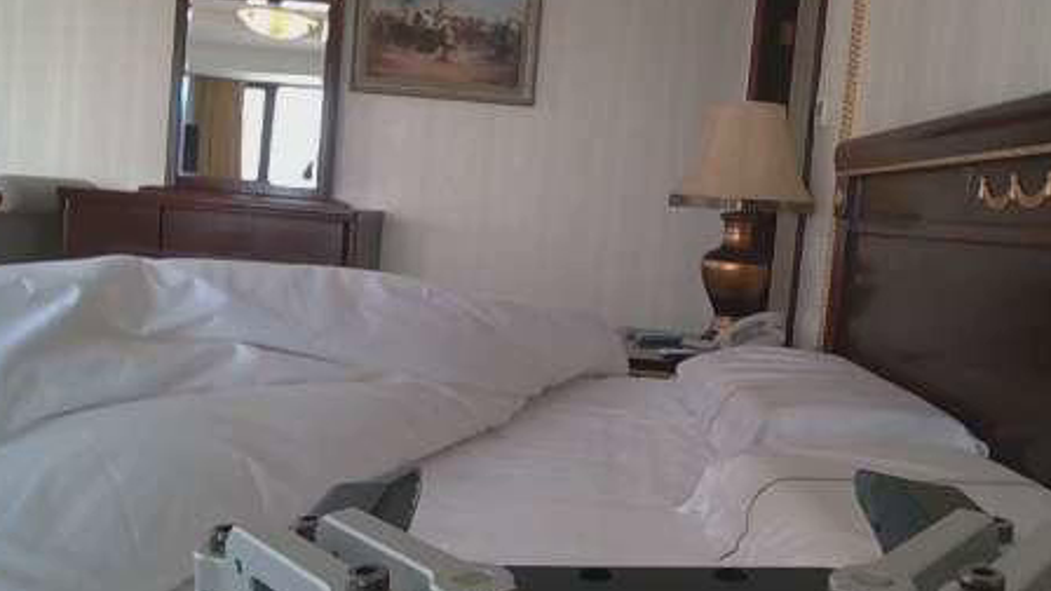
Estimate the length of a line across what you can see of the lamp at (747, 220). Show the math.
Actual size ≈ 55.7 cm
Edges: (712, 107), (768, 288)
Apparent size = √((768 − 712)² + (288 − 107)²) = 189 px
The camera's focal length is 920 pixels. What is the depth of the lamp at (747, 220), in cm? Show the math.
Distance from the camera = focal length × actual size / apparent size = 920 × 55.7 / 189 = 271.1 cm
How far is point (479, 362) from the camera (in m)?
1.476
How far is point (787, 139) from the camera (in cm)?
266.6
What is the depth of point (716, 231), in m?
3.989
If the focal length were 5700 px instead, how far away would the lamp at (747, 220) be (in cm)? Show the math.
Distance from the camera = focal length × actual size / apparent size = 5700 × 55.7 / 189 = 1679.8 cm
